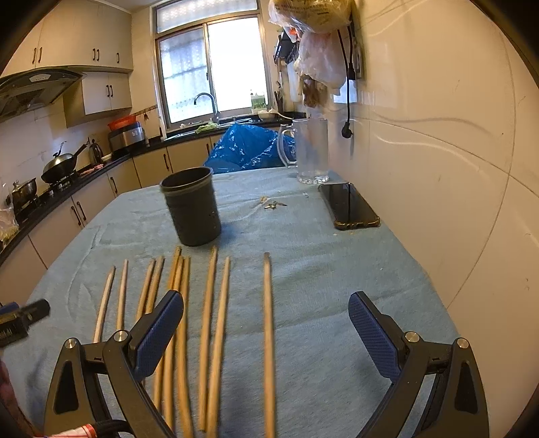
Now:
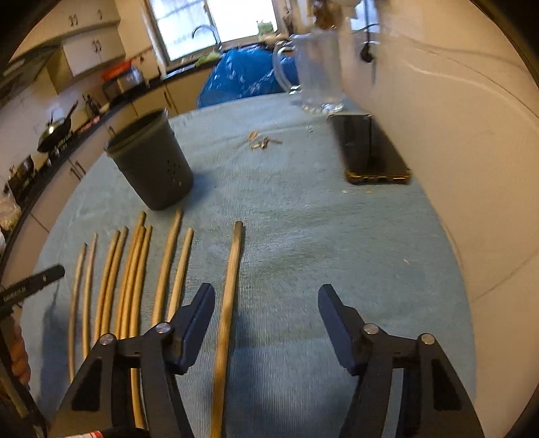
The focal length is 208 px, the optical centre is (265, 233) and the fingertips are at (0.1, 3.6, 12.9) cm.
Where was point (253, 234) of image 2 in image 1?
[279, 260]
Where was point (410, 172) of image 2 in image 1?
[379, 218]
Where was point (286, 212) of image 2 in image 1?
[300, 247]
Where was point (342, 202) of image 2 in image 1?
[336, 240]
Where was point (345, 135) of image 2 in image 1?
[332, 199]
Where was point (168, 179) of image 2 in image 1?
[209, 221]
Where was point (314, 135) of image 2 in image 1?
[310, 200]
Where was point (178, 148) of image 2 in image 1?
[214, 200]
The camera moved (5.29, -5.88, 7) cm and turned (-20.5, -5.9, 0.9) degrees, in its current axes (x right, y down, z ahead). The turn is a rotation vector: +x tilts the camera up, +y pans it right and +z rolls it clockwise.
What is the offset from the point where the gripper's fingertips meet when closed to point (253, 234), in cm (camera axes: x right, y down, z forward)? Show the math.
In image 1: (279, 260)
Lens distortion: small
With the camera's turn undone = (279, 260) rotated by (20.5, 5.9, -0.9) degrees = (301, 184)
Parallax in y = 184 - 234 = -50 px
Pixels from centre = 184 - 233 = -49 px
Depth = (focal length · move down - pixels from centre · move ahead) / parallax = (208 · (-5.88) - (-49) · 7) / (-50) = (-1223.04 - (-343)) / (-50) = -880.04 / (-50) = 17.6 cm
Right of the camera = (x - centre x) · depth / focal length = (253 - 265) · 17.6 / 208 = -1.0 cm
Down from the camera = (y - centre y) · depth / focal length = (234 - 233) · 17.6 / 208 = 0.1 cm
Offset = (right, down, depth) - fingertips = (-1.0, 0.1, 17.6) - (0.1, 3.6, 12.9) = (-1.1, -3.5, 4.7) cm
Between the fingers? no
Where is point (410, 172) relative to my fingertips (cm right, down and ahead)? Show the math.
In image 1: (379, 218)
Lens distortion: too large to triangulate
Depth by eye ≈ 17.9 cm
Right of the camera ≈ 15.8 cm
Down from the camera ≈ -6.6 cm
Offset = (right, down, depth) - fingertips = (15.8, -6.6, 17.9) - (0.1, 3.6, 12.9) = (15.7, -10.2, 5.0) cm
Between the fingers? no
